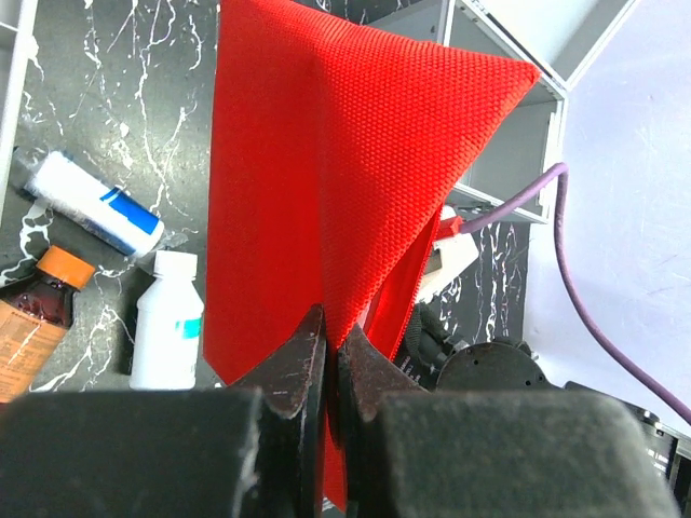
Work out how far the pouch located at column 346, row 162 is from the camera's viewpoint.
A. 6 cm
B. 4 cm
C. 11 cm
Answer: C
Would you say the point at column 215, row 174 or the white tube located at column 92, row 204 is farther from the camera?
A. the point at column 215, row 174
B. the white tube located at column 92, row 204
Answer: B
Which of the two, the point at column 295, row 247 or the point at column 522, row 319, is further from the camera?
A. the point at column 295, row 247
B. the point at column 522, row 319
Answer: B
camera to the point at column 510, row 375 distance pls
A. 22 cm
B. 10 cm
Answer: A
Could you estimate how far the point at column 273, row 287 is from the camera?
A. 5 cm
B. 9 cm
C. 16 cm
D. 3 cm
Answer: C
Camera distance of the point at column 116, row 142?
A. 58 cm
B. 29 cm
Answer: B
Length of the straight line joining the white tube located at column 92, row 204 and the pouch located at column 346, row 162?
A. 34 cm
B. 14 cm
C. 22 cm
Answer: C
